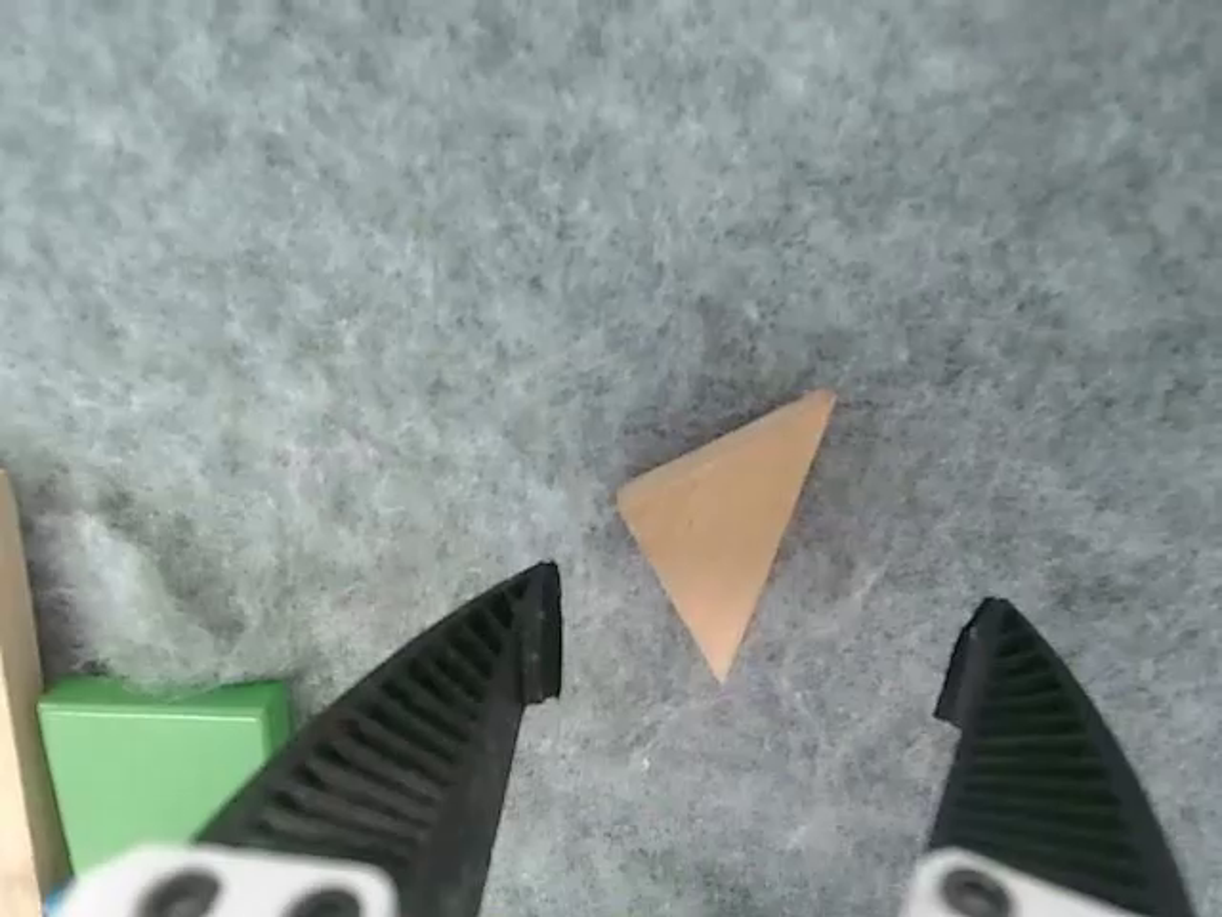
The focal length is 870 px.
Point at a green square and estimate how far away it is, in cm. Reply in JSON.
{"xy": [155, 755], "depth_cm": 13.4}
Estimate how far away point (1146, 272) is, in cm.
12.3
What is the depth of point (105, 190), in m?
0.117
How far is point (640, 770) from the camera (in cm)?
14.7
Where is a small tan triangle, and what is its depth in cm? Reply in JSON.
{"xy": [730, 505], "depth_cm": 12.4}
